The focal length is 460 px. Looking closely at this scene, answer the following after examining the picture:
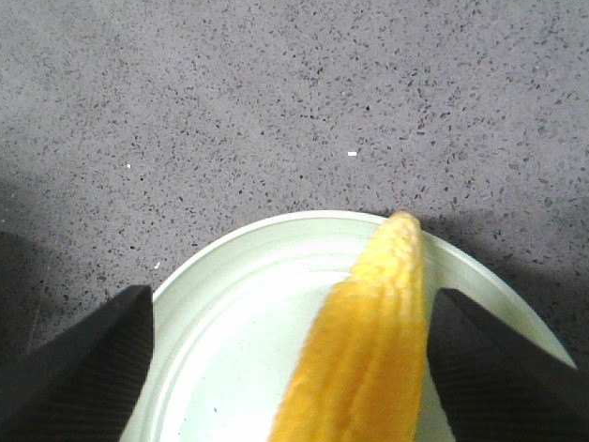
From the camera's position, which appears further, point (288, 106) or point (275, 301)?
point (288, 106)

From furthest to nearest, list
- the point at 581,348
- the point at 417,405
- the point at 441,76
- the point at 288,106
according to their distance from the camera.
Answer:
the point at 288,106, the point at 441,76, the point at 581,348, the point at 417,405

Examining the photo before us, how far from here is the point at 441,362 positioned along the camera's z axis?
4.46 inches

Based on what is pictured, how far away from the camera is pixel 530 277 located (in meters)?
0.18

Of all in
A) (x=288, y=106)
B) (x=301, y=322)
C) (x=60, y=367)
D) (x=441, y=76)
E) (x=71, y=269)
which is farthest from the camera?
(x=71, y=269)

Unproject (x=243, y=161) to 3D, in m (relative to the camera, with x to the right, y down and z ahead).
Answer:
(-0.029, -0.033, 0.264)

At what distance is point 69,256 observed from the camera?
29.0 cm

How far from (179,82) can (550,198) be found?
0.751ft

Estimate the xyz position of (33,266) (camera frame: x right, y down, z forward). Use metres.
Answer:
(-0.164, 0.029, 0.297)

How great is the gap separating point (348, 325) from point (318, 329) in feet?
0.04

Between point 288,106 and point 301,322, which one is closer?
point 301,322

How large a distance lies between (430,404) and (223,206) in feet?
0.47

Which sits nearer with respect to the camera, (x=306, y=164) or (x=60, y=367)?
(x=60, y=367)

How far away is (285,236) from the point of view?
0.689ft

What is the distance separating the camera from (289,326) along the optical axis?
214 mm

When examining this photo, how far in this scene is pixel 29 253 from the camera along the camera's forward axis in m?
0.30

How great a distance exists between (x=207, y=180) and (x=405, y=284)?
0.15 metres

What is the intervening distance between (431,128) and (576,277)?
9.1 centimetres

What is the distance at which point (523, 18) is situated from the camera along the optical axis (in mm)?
231

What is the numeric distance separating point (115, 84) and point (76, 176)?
72 mm

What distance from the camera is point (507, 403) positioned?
8.4 cm

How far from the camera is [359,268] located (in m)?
0.17

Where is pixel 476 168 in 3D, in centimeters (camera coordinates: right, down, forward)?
(8.2, -2.4, 21.0)
